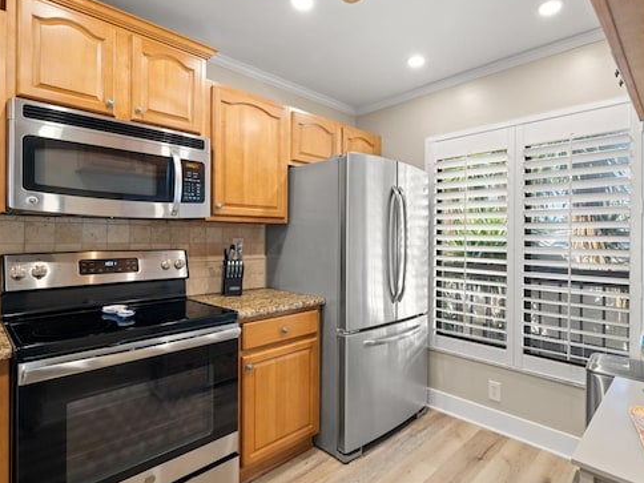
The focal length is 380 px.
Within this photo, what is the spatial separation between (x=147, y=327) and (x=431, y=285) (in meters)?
2.06

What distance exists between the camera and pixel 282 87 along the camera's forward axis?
124 inches

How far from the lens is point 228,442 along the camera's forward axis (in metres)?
1.95

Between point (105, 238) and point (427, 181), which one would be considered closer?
point (105, 238)

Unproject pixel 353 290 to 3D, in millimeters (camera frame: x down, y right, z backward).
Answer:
(304, 202, -2339)

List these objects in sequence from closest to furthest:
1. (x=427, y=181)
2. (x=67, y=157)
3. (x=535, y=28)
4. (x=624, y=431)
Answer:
(x=624, y=431) → (x=67, y=157) → (x=535, y=28) → (x=427, y=181)

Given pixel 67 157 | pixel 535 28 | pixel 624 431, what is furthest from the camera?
pixel 535 28

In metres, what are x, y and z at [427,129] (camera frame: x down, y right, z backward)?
(-0.92, 0.88, -3.06)

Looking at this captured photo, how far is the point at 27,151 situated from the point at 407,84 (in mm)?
2503

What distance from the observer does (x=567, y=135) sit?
87.8 inches

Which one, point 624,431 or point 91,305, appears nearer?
point 624,431

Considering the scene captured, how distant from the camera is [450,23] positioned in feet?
7.13

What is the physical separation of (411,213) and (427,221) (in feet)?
0.86

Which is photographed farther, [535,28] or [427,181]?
[427,181]

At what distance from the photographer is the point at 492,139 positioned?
8.56 feet

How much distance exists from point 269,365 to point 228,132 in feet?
4.63

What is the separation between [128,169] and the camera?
78.8 inches

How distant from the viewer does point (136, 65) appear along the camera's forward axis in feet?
6.61

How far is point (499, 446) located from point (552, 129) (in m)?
2.09

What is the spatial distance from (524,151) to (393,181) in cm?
90

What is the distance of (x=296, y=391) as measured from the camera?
2.32 m

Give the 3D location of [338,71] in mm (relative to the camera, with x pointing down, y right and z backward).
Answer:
(-1285, 138, -2888)

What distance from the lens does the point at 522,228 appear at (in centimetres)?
242
